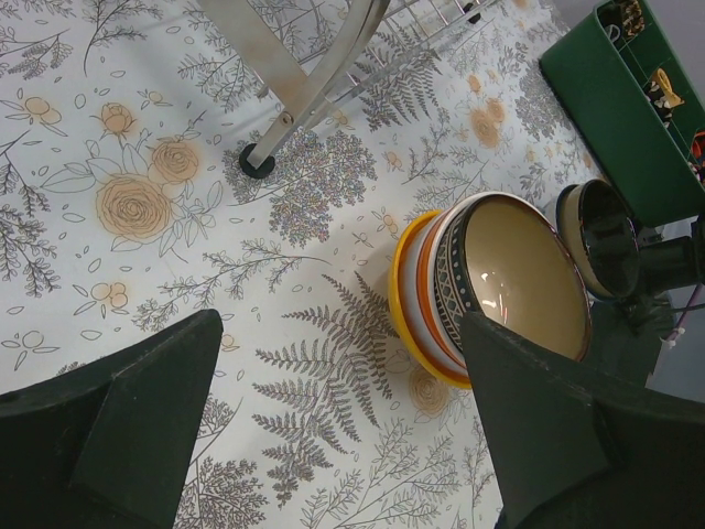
Which way the floral table cover seen at <136, 226> moves to reach the dish rack seen at <314, 83>, left or right in the image: right.
the on-screen vertical direction for getting the dish rack seen at <314, 83> to the floral table cover seen at <136, 226> is down
